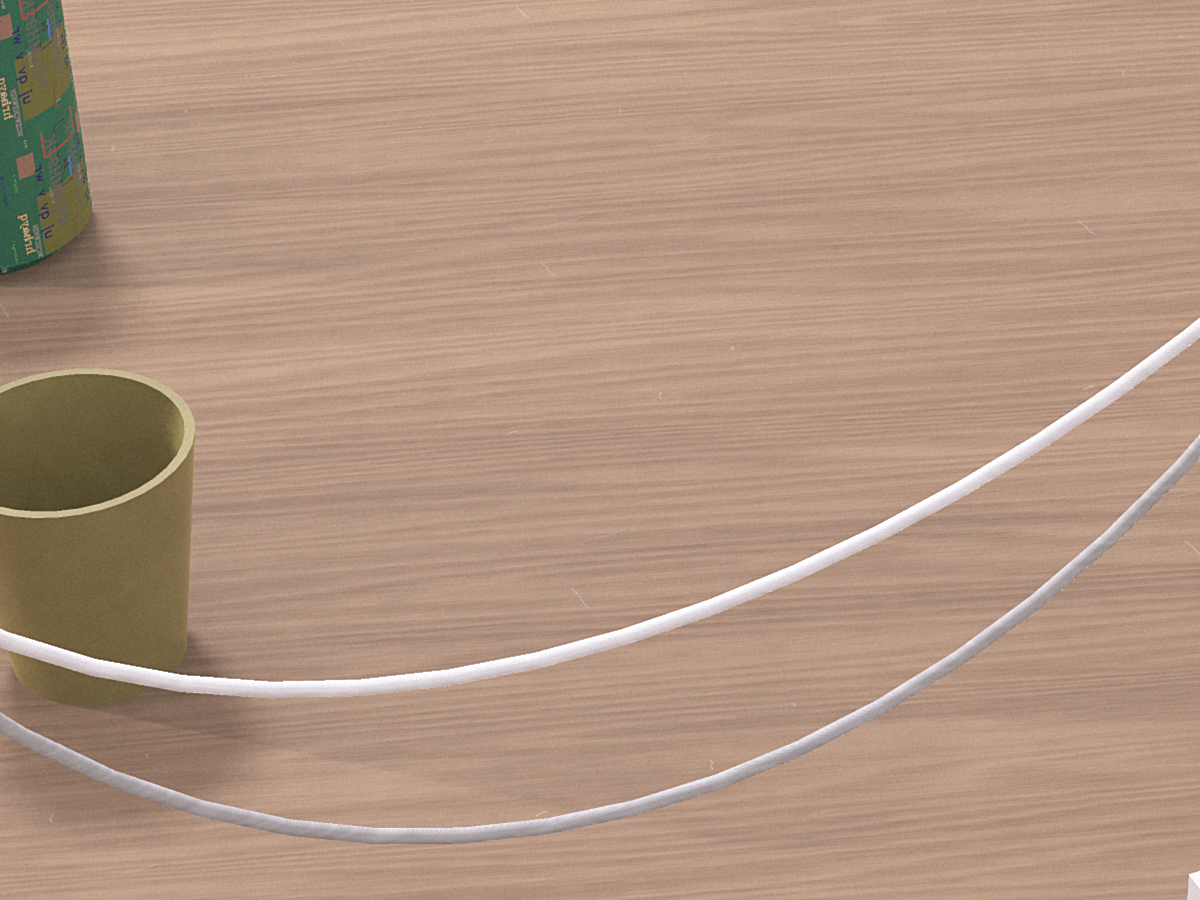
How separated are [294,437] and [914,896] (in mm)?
299

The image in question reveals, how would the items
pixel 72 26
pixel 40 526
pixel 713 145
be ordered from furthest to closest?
pixel 72 26, pixel 713 145, pixel 40 526

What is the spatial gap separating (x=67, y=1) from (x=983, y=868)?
62.5cm

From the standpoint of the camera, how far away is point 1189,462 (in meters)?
0.822

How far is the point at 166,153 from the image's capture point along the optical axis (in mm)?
1335

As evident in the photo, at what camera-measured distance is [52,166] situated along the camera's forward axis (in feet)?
4.118

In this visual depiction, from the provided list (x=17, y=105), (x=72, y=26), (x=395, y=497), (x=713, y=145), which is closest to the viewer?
(x=395, y=497)

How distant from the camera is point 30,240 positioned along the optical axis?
126.1cm

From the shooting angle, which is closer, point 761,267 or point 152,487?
point 152,487

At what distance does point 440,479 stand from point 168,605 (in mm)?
127

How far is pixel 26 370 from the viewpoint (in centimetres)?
122.0

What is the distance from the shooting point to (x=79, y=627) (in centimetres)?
104.6

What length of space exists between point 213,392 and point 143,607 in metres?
0.166

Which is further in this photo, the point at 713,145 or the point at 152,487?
the point at 713,145

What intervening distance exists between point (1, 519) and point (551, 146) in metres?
0.367

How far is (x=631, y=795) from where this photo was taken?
3.359ft

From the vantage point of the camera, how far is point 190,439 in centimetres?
104.3

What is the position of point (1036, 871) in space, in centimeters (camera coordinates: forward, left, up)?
(98.9, -12.1, -11.7)

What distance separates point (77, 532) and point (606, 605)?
0.562 feet

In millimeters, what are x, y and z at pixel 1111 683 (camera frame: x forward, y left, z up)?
(1054, -151, -69)

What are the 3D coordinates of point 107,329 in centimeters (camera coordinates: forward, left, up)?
(123.8, 17.1, 4.2)

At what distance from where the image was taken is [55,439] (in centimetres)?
108.3

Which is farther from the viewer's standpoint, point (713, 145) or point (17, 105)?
point (713, 145)
